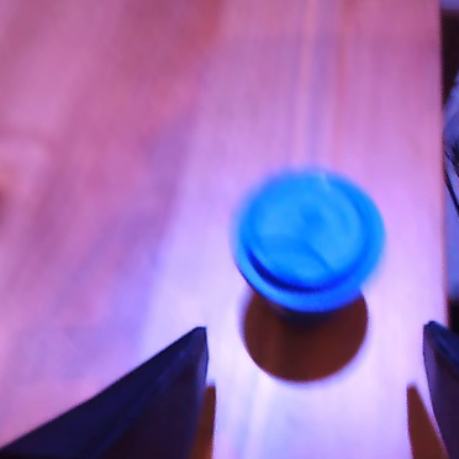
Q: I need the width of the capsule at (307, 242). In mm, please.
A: 34
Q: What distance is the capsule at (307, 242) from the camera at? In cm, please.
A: 12.7
